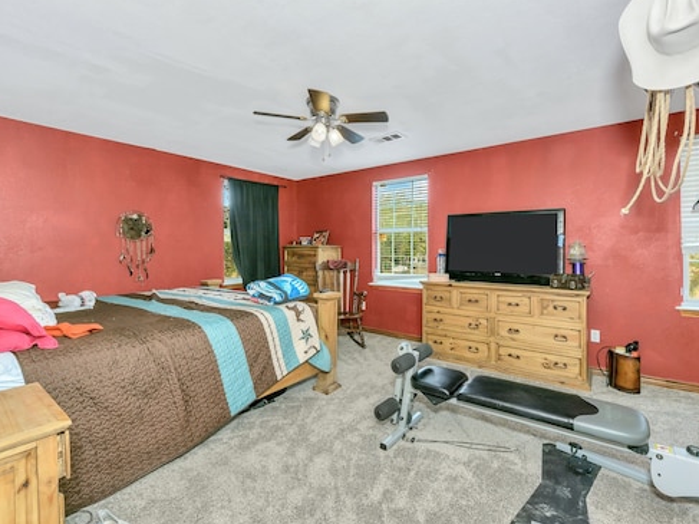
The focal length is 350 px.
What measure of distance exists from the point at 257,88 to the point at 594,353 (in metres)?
3.83

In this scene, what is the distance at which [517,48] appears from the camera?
2.01 metres

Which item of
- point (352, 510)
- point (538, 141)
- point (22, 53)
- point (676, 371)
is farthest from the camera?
point (538, 141)

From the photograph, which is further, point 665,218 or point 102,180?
point 102,180

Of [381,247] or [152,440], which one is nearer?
[152,440]

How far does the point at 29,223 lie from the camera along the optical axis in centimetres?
343

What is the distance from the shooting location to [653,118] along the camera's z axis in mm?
1231

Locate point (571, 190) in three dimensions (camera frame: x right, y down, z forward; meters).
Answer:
(2.24, -0.72, 3.37)

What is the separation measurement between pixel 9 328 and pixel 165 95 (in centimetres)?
190

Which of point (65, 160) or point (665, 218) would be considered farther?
point (65, 160)

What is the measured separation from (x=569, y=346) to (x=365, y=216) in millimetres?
3049

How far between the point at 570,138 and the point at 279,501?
12.7 feet

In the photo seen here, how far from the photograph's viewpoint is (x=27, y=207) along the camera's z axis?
3415 mm

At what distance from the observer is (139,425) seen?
1.86 meters

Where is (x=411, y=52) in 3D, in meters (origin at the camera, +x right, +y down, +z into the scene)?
(0.38, -1.26, 2.08)

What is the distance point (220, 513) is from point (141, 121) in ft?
10.7

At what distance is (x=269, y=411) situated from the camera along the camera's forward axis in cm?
263

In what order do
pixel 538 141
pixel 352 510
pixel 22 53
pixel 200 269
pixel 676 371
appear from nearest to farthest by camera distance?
pixel 352 510, pixel 22 53, pixel 676 371, pixel 538 141, pixel 200 269

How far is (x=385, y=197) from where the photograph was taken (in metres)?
4.93

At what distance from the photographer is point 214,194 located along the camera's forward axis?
481cm

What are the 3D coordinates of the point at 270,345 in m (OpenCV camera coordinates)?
(-0.56, 0.60, 2.53)

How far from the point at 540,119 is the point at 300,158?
2.76 m

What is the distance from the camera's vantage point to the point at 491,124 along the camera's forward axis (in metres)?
3.21
